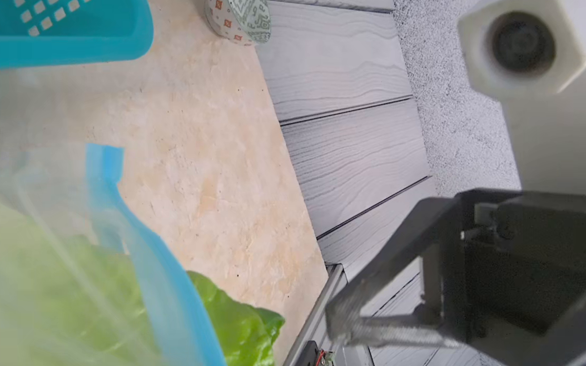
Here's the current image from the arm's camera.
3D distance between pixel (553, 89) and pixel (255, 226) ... 40.1 centimeters
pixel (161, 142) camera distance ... 35.4 centimeters
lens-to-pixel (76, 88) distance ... 27.6 centimeters
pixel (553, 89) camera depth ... 11.9 centimeters
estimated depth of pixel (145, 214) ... 31.9 centimeters
